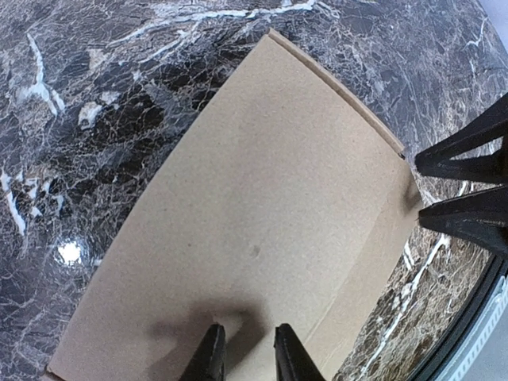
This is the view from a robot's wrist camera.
Prompt: Measured only along the gripper's pointing direction, how far away from the fingertips is the box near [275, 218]?
Response: 2.6 centimeters

Prompt: Find the left/right offset of the box relative to the tips of the gripper.
Response: Right by 0.8 centimeters

Prompt: Give the vertical distance between the gripper's pointing direction and the box in the hand-mounted camera view.
Response: Up by 3.6 centimeters

